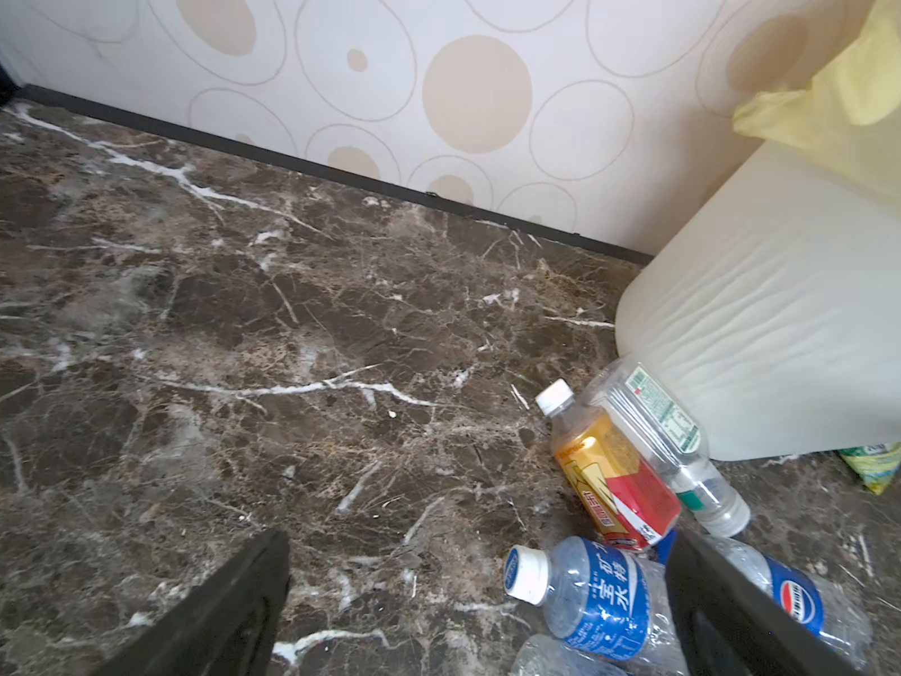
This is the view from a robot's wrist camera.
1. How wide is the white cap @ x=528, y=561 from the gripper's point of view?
3.0 centimeters
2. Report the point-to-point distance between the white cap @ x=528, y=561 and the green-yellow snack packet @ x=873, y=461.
44.5 centimeters
